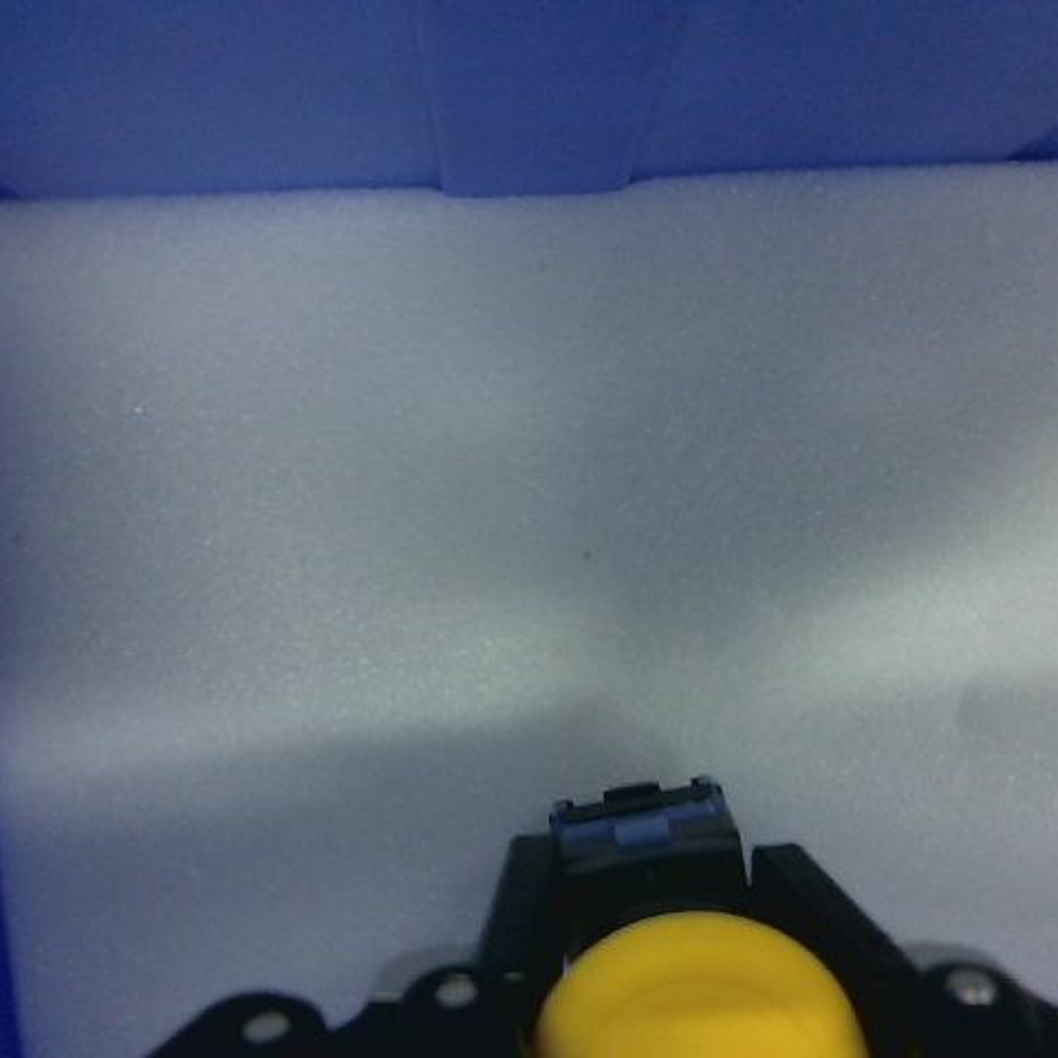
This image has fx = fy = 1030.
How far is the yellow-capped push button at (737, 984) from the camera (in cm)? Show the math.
Physical span ≈ 3.1 cm
Opposite edges: (556, 984), (838, 984)
Span in pixels = 838 - 556 = 282 px
Depth = focal length * physical span / span in pixels = 1030 * 3.1 / 282 = 11.3 cm
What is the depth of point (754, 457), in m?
0.20
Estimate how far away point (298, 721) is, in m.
0.19
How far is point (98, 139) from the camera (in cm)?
15.4
